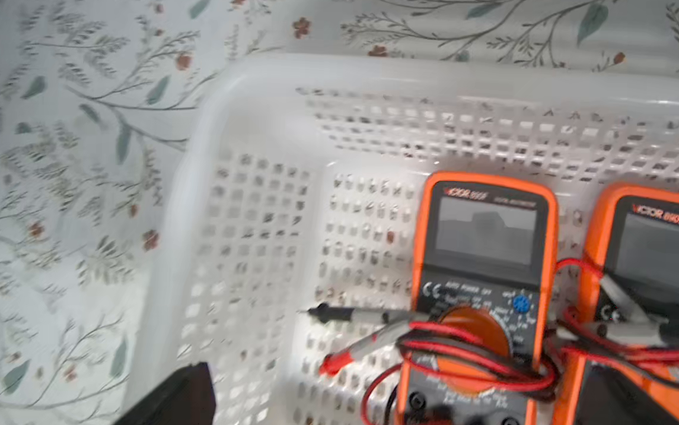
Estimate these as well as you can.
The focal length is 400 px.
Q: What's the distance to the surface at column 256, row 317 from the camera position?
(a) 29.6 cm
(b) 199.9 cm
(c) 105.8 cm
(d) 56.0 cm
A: (a)
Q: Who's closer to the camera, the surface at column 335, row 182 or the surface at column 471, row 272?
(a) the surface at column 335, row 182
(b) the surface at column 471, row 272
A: (b)
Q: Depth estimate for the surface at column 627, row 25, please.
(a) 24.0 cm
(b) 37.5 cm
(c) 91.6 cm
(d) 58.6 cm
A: (a)
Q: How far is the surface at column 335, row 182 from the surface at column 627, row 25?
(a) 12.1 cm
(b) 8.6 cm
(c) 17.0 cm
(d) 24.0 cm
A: (d)
